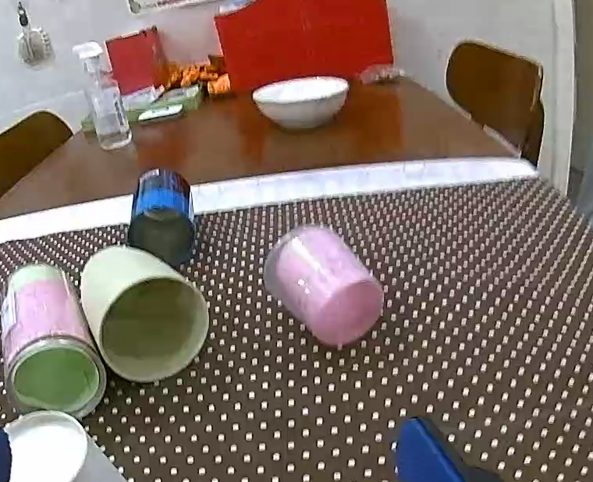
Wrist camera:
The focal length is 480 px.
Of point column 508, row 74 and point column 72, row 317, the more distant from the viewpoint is point column 508, row 74.
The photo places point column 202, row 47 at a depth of 50.1 in.
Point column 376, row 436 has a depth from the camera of 10.5 in.
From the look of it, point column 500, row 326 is 13.1 in from the camera.
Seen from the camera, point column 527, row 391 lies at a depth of 11.0 in.
